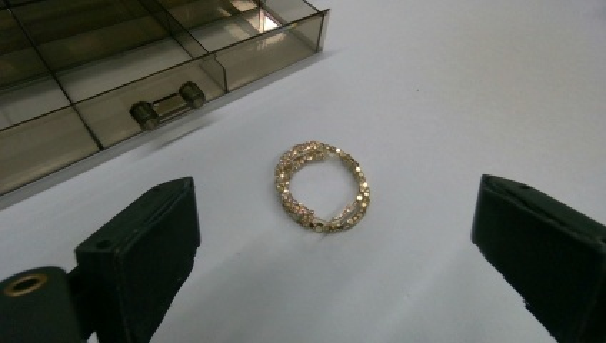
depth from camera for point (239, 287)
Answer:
12.4 centimetres.
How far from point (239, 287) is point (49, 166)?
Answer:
10.2 centimetres.
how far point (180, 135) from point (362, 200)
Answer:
10.1 centimetres.
